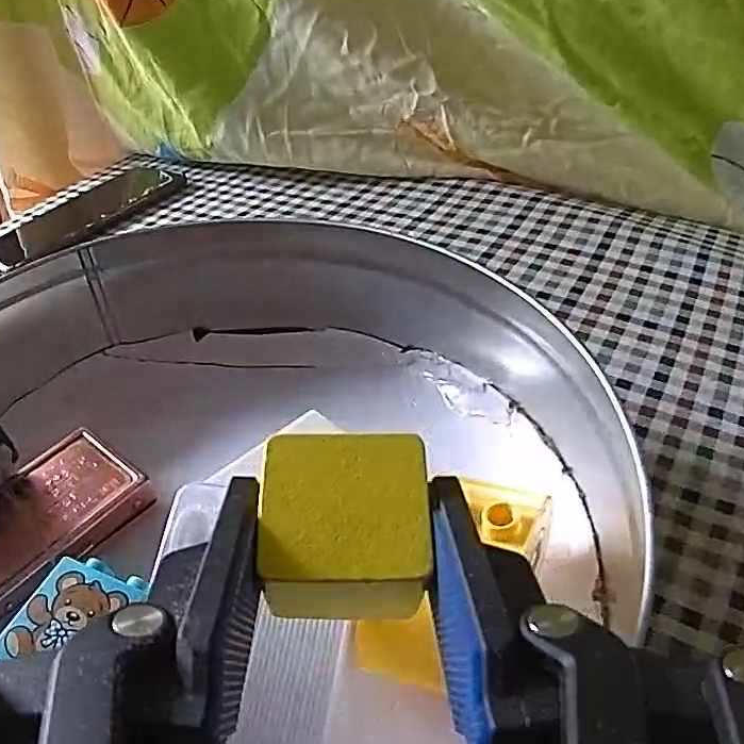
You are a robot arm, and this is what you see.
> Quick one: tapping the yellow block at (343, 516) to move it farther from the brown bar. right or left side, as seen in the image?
left
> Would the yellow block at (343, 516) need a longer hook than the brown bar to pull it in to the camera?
no
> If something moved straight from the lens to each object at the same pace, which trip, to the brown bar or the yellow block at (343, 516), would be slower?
the brown bar
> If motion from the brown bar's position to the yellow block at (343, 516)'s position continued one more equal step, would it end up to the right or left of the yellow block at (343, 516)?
right
